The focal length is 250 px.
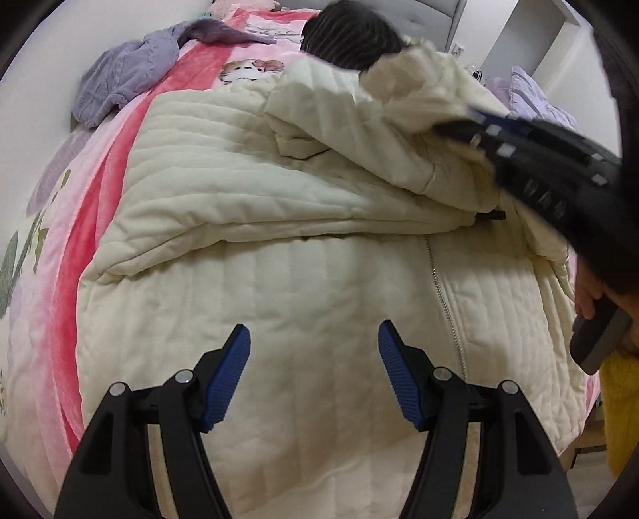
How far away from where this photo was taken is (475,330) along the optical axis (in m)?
0.154

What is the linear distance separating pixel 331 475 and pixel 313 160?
22.9 cm

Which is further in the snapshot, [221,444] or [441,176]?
[441,176]

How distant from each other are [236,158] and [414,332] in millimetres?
173

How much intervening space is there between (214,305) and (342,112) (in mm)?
183

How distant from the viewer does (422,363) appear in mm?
79

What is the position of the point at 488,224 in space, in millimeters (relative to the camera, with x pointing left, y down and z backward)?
(-193, -49, -222)

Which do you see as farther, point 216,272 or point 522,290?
point 522,290

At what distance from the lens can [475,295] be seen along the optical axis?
167 mm

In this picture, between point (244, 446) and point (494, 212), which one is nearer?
point (244, 446)

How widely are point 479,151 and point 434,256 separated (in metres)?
0.089

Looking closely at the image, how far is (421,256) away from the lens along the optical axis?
0.568 feet

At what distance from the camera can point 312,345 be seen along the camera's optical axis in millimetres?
134

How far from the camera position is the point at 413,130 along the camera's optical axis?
0.492ft

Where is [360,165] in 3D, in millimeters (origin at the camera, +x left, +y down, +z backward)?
(-36, -83, -184)

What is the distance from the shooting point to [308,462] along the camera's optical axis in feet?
0.340

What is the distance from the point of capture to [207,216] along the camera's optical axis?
13.1 cm

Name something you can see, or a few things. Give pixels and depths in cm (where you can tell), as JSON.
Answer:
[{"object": "metal zipper", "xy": [441, 295], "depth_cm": 15.8}, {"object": "cream quilted jacket", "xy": [303, 279], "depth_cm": 15.1}, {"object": "purple garment", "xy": [132, 67]}]
